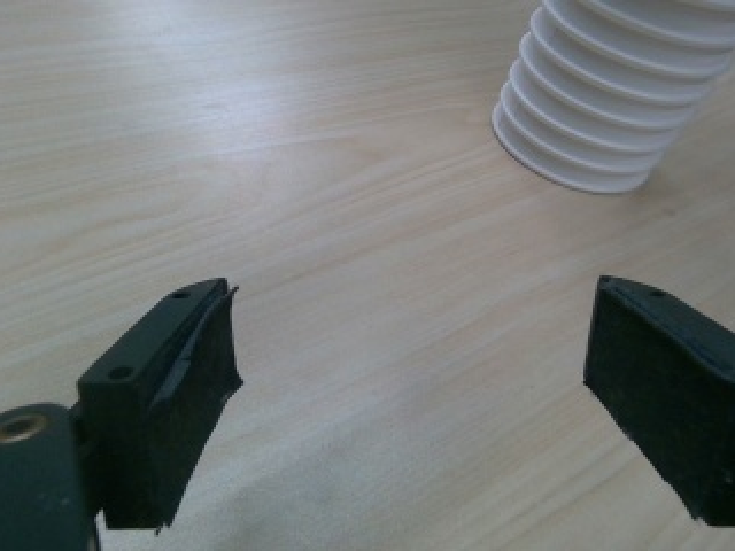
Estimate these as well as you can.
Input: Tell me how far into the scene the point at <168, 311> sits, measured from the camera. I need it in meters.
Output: Along the camera's viewing axis, the point at <168, 311> is 0.082 meters out.
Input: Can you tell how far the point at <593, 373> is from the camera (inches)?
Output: The distance from the camera to the point at <593, 373> is 3.9 inches.
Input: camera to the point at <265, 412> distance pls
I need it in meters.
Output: The point at <265, 412> lies at roughly 0.150 meters from the camera.
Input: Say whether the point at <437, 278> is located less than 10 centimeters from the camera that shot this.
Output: No.
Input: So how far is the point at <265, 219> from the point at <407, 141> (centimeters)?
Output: The 3D distance between the point at <265, 219> and the point at <407, 141> comes to 9.1 centimeters.
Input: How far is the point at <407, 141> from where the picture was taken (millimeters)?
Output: Along the camera's viewing axis, the point at <407, 141> is 251 millimeters out.
